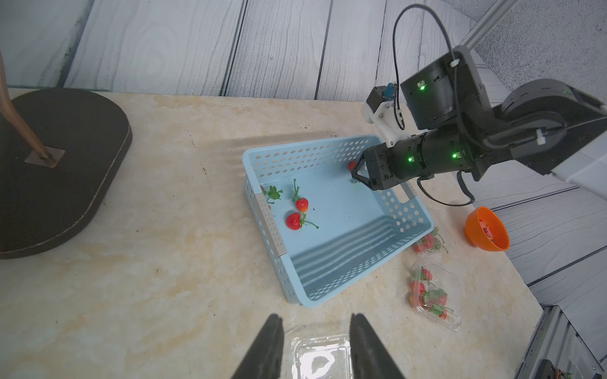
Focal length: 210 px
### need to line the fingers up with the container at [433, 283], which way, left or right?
Right.

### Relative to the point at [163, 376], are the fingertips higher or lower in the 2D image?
Higher.

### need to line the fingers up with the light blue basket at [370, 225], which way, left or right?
Right.

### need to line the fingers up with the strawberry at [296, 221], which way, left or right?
Left.

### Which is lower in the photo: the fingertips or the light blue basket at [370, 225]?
The fingertips.

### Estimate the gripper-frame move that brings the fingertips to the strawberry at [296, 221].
1.8 cm to the left; 10.2 cm down; 22.6 cm forward.

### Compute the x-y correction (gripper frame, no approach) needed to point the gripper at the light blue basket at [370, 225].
12.4 cm to the right; 15.2 cm down.

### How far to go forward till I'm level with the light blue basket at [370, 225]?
29.0 cm.

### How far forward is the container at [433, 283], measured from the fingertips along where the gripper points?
24.2 cm.

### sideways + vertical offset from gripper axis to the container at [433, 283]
25.0 cm to the right; 24.8 cm down.

